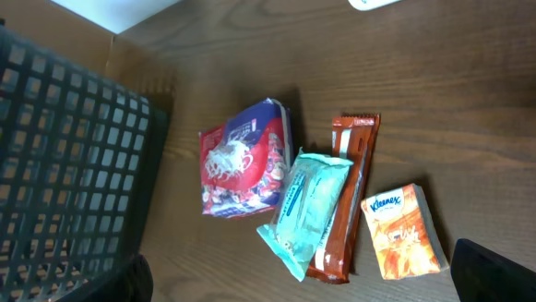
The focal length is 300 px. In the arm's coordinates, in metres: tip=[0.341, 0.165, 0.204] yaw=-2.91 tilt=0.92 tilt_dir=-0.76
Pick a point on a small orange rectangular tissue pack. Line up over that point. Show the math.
Small orange rectangular tissue pack: pixel (409, 250)
Spot straight below the gripper: (429, 264)
Offset right in the image ≈ -0.015 m
Offset up in the image ≈ 0.011 m
Image right, in the arm's axes = (cos(yaw), sin(yaw)) = (cos(-2.91), sin(-2.91)) = (-0.973, -0.230)
Image up, in the arm's axes = (-sin(yaw), cos(yaw)) = (0.230, -0.973)
Move = offset right * image right + offset up * image up = -0.015 * (-0.973, -0.230) + 0.011 * (0.230, -0.973) = (0.017, -0.007) m
Goal = tip + move = (0.341, 0.165) + (0.017, -0.007) = (0.358, 0.158) m
Distance to move = sqrt(0.017^2 + (-0.007)^2) = 0.018 m
Lined up before moving (within 0.02 m)? 0.018 < 0.02, so yes
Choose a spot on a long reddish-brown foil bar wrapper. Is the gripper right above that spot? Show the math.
Long reddish-brown foil bar wrapper: pixel (353, 128)
Spot straight below the gripper: (429, 264)
Offset right in the image ≈ -0.061 m
Offset up in the image ≈ 0.136 m
Image right, in the arm's axes = (cos(yaw), sin(yaw)) = (cos(-2.91), sin(-2.91)) = (-0.973, -0.230)
Image up, in the arm's axes = (-sin(yaw), cos(yaw)) = (0.230, -0.973)
Move = offset right * image right + offset up * image up = -0.061 * (-0.973, -0.230) + 0.136 * (0.230, -0.973) = (0.091, -0.118) m
Goal = tip + move = (0.341, 0.165) + (0.091, -0.118) = (0.432, 0.047) m
Distance to move = sqrt(0.091^2 + (-0.118)^2) = 0.149 m
Lined up (within 0.02 m)? 0.149 >= 0.02, so no
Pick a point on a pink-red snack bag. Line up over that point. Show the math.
Pink-red snack bag: pixel (246, 151)
Spot straight below the gripper: (429, 264)
Offset right in the image ≈ -0.172 m
Offset up in the image ≈ 0.121 m
Image right, in the arm's axes = (cos(yaw), sin(yaw)) = (cos(-2.91), sin(-2.91)) = (-0.973, -0.230)
Image up, in the arm's axes = (-sin(yaw), cos(yaw)) = (0.230, -0.973)
Move = offset right * image right + offset up * image up = -0.172 * (-0.973, -0.230) + 0.121 * (0.230, -0.973) = (0.195, -0.078) m
Goal = tip + move = (0.341, 0.165) + (0.195, -0.078) = (0.536, 0.087) m
Distance to move = sqrt(0.195^2 + (-0.078)^2) = 0.210 m
Lined up before moving (within 0.02 m)? 0.210 >= 0.02, so no
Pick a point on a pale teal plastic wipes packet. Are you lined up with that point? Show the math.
Pale teal plastic wipes packet: pixel (316, 176)
Spot straight below the gripper: (429, 264)
Offset right in the image ≈ -0.092 m
Offset up in the image ≈ 0.082 m
Image right, in the arm's axes = (cos(yaw), sin(yaw)) = (cos(-2.91), sin(-2.91)) = (-0.973, -0.230)
Image up, in the arm's axes = (-sin(yaw), cos(yaw)) = (0.230, -0.973)
Move = offset right * image right + offset up * image up = -0.092 * (-0.973, -0.230) + 0.082 * (0.230, -0.973) = (0.108, -0.059) m
Goal = tip + move = (0.341, 0.165) + (0.108, -0.059) = (0.449, 0.106) m
Distance to move = sqrt(0.108^2 + (-0.059)^2) = 0.123 m
Lined up (within 0.02 m)? 0.123 >= 0.02, so no
